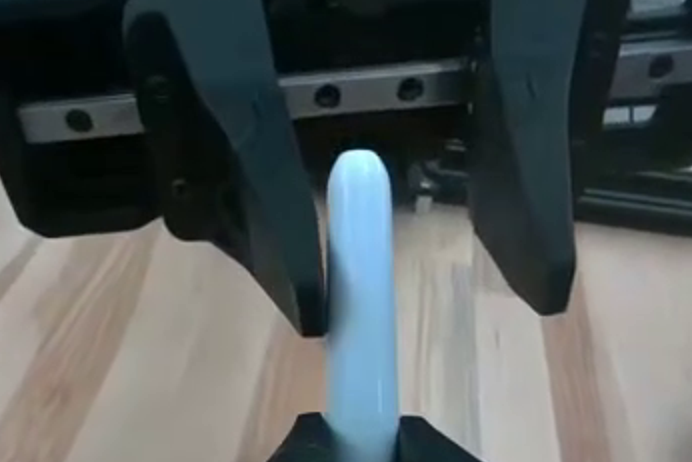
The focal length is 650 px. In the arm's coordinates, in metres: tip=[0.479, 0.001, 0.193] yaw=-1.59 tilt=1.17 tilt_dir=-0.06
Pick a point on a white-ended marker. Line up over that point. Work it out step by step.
White-ended marker: pixel (357, 293)
Going straight down, the gripper lands at: (362, 437)
Offset right in the image ≈ -0.003 m
Offset up in the image ≈ 0.012 m
Image right, in the arm's axes = (cos(yaw), sin(yaw)) = (cos(-1.59), sin(-1.59)) = (-0.019, -1.000)
Image up, in the arm's axes = (-sin(yaw), cos(yaw)) = (1.000, -0.019)
Move = offset right × image right + offset up × image up = -0.003 × (-0.019, -1.000) + 0.012 × (1.000, -0.019) = (0.012, 0.003) m
Target = tip + move = (0.479, 0.001) + (0.012, 0.003) = (0.491, 0.004) m
Distance to move = √(0.012² + 0.003²) = 0.012 m
Lined up before moving (within 0.02 m)? 0.012 < 0.02, so yes
